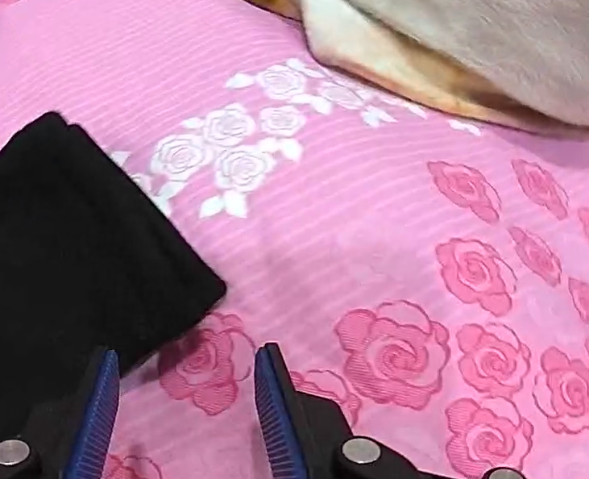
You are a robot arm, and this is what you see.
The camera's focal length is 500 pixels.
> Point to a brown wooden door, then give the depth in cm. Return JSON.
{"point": null, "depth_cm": null}
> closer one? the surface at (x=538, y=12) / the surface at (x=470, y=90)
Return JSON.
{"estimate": "surface at (x=538, y=12)"}
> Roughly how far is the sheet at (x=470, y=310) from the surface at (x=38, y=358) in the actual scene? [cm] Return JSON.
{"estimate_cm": 17.2}
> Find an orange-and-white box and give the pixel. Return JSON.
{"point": null}
